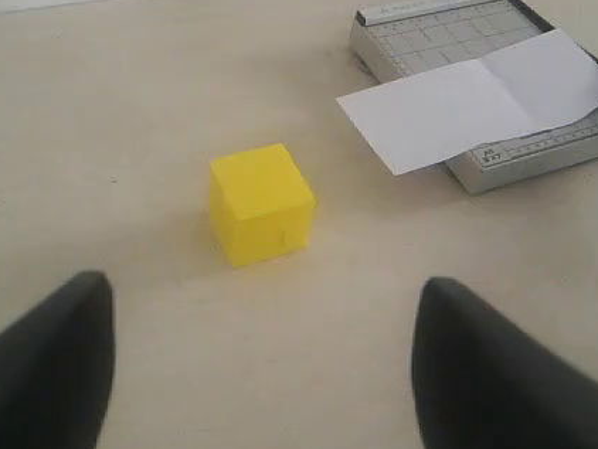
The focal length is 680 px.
Q1. Does point (108, 174) lie beyond 30 centimetres of the camera? (yes/no)
A1. yes

Q2. In three-dimensional space, how far apart are point (550, 38) and point (217, 122) in cm?
A2. approx. 34.2 centimetres

Q3. what is distance of point (217, 122) to the camera
(Unit: cm)
A3. approx. 61.2 centimetres

